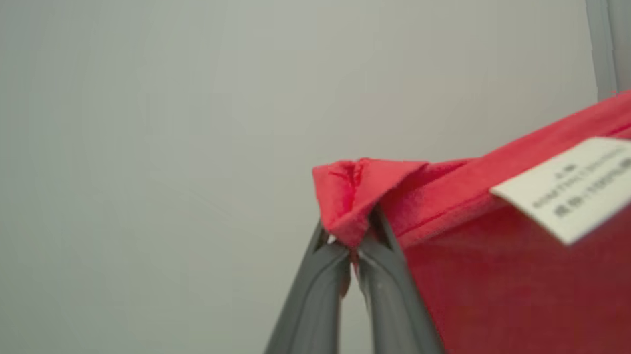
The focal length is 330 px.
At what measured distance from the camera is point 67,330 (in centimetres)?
48.9

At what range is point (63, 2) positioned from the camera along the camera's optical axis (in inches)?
15.59

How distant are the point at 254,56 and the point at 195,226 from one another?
227 millimetres

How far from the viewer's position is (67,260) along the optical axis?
0.46 meters

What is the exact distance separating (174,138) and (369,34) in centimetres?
26.3

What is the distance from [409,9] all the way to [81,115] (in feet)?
1.34

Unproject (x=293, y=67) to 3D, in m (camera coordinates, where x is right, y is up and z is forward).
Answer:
(-0.024, 0.125, 0.376)

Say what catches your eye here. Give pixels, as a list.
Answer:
- white care label [590, 187]
- garment [600, 295]

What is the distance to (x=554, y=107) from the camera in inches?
15.05

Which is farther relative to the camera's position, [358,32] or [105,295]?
[105,295]

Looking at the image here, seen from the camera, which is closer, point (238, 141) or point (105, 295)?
point (238, 141)

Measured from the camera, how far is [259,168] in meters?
0.42

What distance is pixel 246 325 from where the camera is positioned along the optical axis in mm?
467

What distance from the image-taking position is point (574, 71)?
375 millimetres

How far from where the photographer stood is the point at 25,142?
0.43 meters

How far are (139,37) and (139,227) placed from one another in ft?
0.76

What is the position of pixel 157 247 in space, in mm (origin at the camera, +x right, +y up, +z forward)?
(-204, -91, 454)
